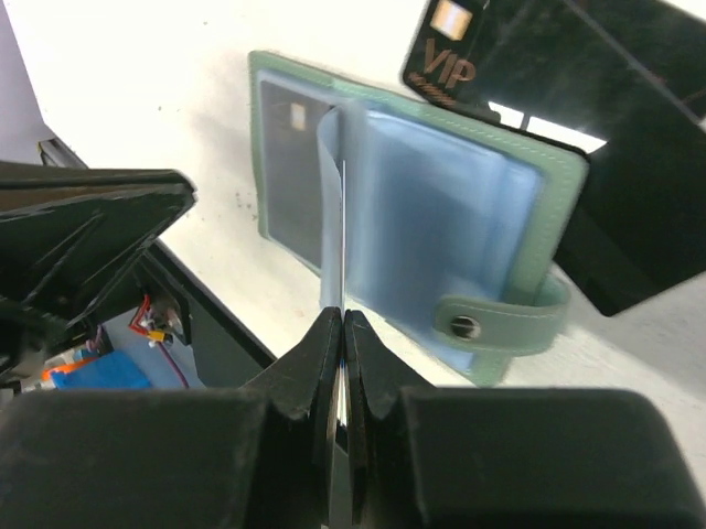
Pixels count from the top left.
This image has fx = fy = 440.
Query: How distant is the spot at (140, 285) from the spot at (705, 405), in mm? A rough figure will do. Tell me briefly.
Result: They're about 475 mm apart.
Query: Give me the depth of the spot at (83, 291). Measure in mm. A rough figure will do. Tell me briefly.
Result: The depth is 196 mm.
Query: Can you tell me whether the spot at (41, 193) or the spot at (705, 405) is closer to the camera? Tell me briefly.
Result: Going with the spot at (705, 405).
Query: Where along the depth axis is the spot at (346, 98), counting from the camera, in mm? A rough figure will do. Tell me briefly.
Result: Approximately 175 mm.
